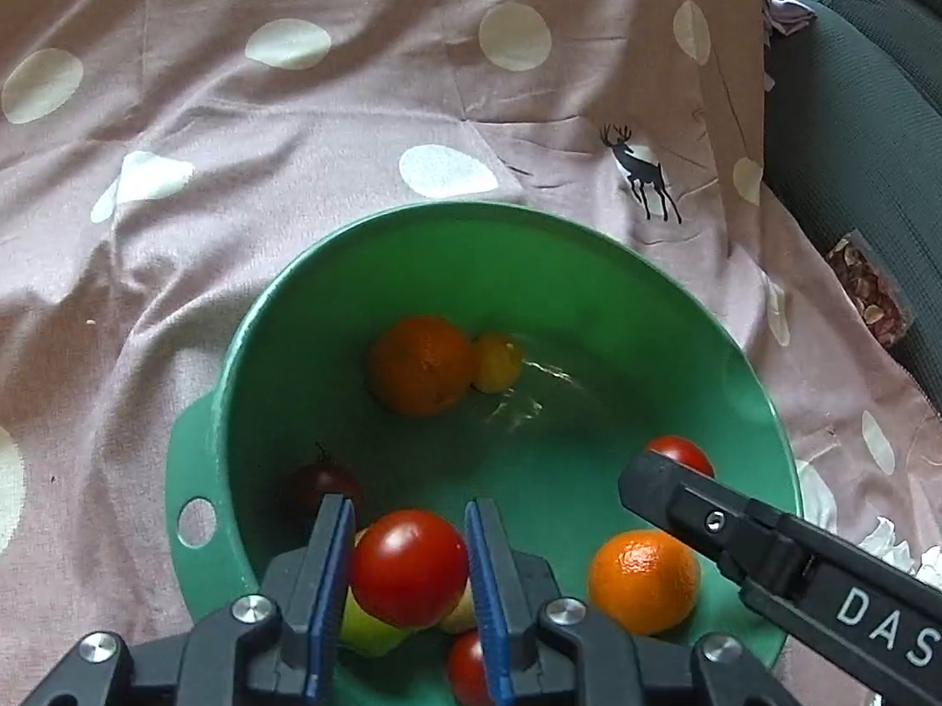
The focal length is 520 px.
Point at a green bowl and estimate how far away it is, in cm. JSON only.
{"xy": [627, 361], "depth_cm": 23.5}
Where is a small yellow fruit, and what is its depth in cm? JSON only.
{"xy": [496, 350], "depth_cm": 22.8}
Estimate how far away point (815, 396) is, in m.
0.349
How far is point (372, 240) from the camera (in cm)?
17.8
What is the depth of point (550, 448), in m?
0.232
